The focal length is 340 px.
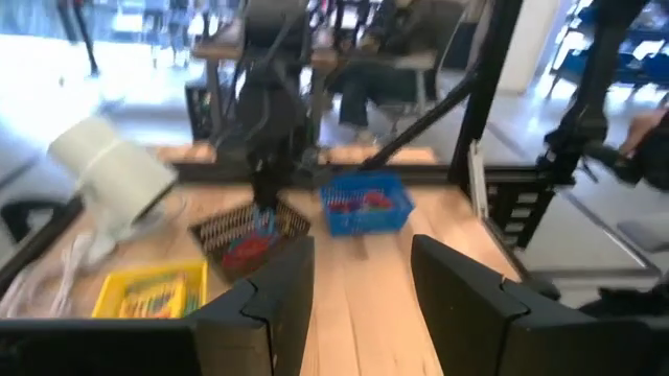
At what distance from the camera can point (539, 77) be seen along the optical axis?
4.226 m

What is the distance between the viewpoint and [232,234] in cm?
53.8

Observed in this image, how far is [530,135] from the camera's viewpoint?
3.187m

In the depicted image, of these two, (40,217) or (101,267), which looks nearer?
(101,267)

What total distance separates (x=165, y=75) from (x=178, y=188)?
3971mm

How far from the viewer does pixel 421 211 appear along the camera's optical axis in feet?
2.167

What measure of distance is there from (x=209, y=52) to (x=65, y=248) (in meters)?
1.488

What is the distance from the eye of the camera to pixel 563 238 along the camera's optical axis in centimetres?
196.8

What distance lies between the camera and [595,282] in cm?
168.1

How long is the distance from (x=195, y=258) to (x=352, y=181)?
303 mm

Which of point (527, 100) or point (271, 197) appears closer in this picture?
point (271, 197)

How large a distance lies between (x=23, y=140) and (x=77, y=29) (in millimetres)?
1933

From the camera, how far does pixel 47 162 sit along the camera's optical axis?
2.271 m

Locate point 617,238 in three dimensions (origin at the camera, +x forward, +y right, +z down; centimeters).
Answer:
(199.6, 167.5, 28.3)

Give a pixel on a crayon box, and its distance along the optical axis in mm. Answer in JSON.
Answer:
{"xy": [145, 295], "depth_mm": 405}

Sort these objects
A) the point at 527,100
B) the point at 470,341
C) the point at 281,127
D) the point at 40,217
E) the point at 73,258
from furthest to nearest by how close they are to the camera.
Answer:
the point at 527,100, the point at 40,217, the point at 73,258, the point at 281,127, the point at 470,341

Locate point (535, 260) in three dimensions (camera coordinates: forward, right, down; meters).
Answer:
(1.795, 1.064, 0.371)

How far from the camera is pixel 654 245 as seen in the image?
718 millimetres
